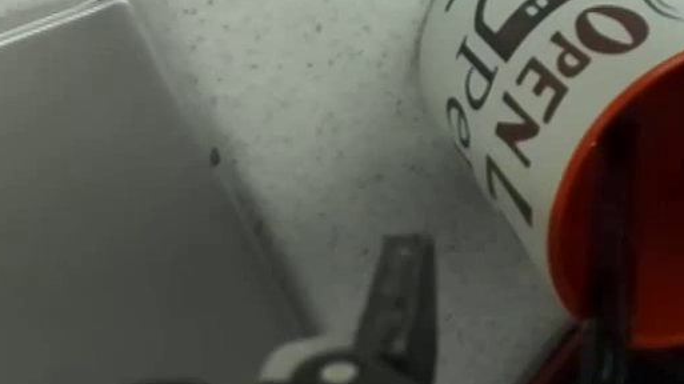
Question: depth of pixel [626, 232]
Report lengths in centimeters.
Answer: The distance between the lens and pixel [626, 232] is 22.6 cm.

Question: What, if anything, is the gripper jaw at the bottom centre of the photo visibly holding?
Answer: Nothing that can be seen

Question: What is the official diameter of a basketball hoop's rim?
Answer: 18 inches (about 46 cm)

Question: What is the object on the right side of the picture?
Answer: It is a white cup with dark lettering and an orange interior.

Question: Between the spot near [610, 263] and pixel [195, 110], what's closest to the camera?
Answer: Out of the spot near [610, 263] and pixel [195, 110], closest to the camera is the spot near [610, 263].

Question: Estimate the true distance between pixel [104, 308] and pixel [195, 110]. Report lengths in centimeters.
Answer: A straight line from pixel [104, 308] to pixel [195, 110] would be 5.9 cm long.

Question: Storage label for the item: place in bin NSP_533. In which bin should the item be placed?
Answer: Bin NSP_533

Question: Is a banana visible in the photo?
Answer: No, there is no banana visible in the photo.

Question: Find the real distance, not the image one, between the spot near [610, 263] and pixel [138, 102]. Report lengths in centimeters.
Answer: A string stretched from the spot near [610, 263] to pixel [138, 102] would measure 12.3 cm.

